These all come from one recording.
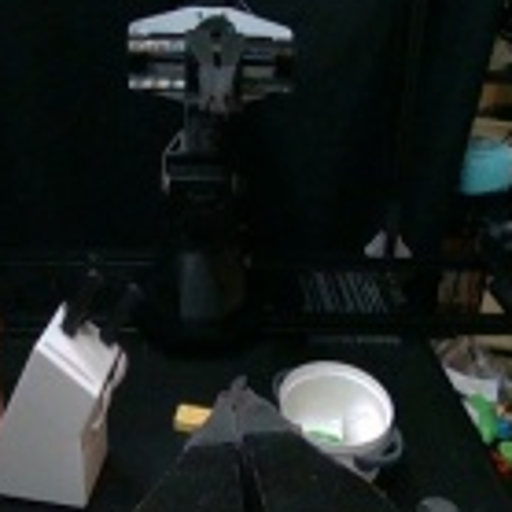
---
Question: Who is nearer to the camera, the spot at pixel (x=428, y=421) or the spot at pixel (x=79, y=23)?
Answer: spot at pixel (x=428, y=421)

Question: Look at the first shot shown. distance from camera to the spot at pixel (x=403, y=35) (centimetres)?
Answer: 81.4

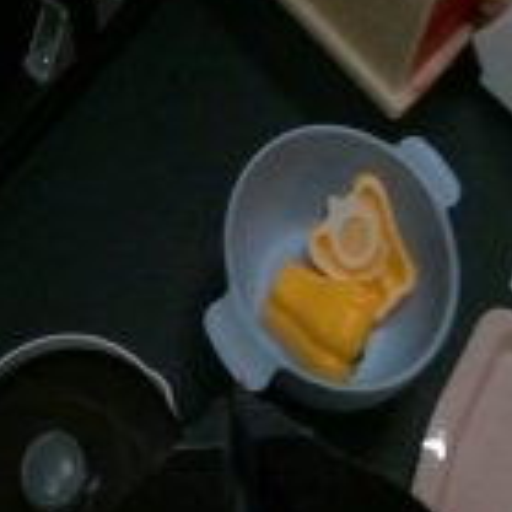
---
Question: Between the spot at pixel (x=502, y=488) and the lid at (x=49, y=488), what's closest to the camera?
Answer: lid at (x=49, y=488)

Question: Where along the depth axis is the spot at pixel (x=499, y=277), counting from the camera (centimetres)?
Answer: 34.5

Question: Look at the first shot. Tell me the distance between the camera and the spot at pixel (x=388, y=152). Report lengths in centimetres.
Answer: 86.3

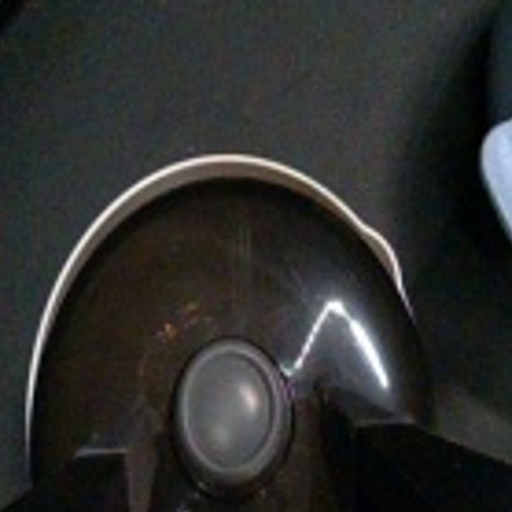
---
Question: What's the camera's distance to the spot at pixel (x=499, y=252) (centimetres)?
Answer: 19.8

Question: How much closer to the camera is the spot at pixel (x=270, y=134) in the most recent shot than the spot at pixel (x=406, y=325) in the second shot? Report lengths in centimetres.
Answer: 10.1

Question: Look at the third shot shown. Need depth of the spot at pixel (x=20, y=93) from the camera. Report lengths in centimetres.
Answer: 20.0

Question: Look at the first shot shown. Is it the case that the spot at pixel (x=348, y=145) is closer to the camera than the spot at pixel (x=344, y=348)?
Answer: No.

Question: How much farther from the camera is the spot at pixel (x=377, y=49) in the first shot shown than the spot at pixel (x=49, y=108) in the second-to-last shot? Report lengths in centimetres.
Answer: 46.8

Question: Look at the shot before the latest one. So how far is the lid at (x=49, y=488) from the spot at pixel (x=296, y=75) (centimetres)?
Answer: 25.7

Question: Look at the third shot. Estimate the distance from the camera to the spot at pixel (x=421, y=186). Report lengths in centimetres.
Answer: 20.1

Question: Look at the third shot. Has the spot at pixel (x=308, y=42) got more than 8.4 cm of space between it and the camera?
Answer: Yes.

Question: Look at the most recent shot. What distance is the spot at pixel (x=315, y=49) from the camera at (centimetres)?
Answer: 20.8

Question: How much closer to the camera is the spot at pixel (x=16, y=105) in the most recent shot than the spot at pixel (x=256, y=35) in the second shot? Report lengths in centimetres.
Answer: 20.2

